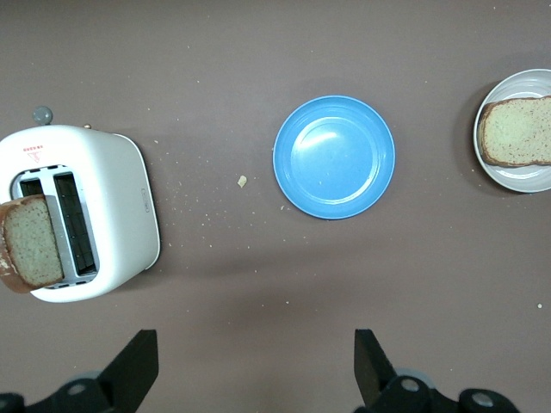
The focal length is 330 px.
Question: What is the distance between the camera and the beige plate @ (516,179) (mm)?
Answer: 565 mm

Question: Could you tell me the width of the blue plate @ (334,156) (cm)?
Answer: 19.9 cm

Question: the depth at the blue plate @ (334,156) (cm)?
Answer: 55.5 cm

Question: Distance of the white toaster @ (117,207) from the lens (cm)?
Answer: 43.1 cm

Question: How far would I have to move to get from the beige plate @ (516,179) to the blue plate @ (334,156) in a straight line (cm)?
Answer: 31.7 cm

